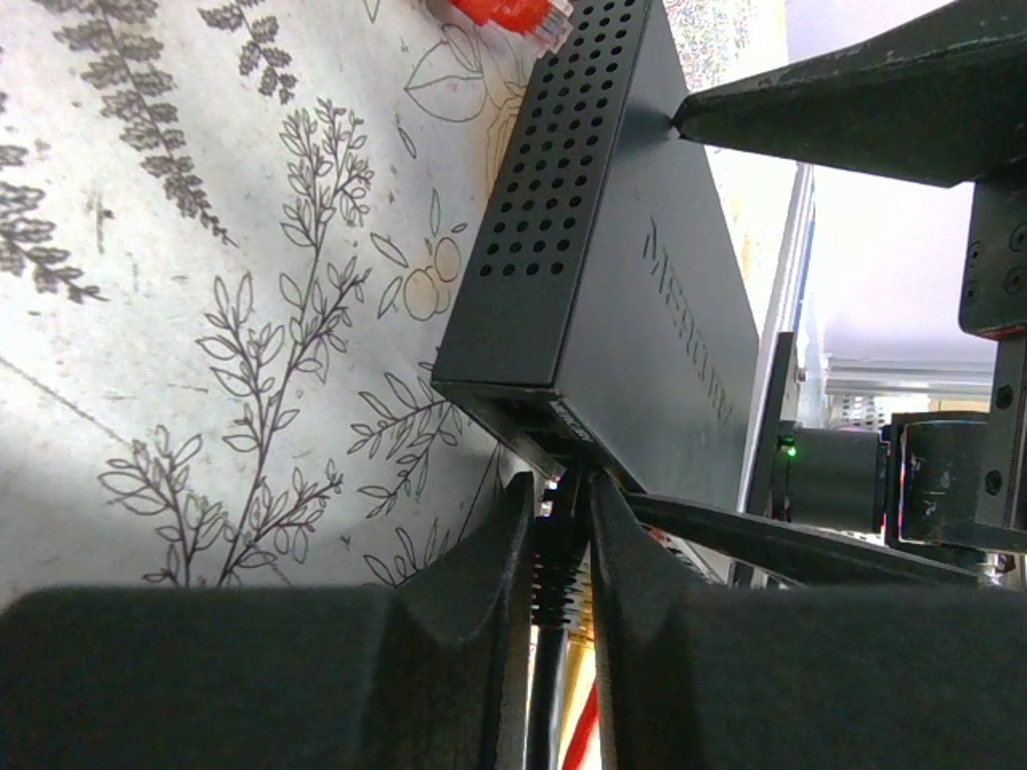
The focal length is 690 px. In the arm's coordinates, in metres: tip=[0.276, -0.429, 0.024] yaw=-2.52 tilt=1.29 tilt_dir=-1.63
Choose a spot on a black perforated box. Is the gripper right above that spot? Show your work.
Black perforated box: at (597, 352)
Going straight down, the gripper lands at: (564, 479)
Error right in the picture ~ -0.014 m (measured in the arm's xy plane; from this camera angle, the point appears right of the landing spot)
Error up in the picture ~ 0.026 m
Picture right, in the arm's axes = (cos(yaw), sin(yaw)) = (cos(-2.52), sin(-2.52)) = (-0.813, -0.582)
Picture up, in the arm's axes = (-sin(yaw), cos(yaw)) = (0.582, -0.813)
Move = error right * picture right + error up * picture up = -0.014 * (-0.813, -0.582) + 0.026 * (0.582, -0.813) = (0.027, -0.013) m
Target = tip + move = (0.276, -0.429) + (0.027, -0.013) = (0.303, -0.442) m
Length of the move = sqrt(0.027**2 + (-0.013)**2) = 0.030 m
Lined up (within 0.02 m)? 0.030 >= 0.02, so no
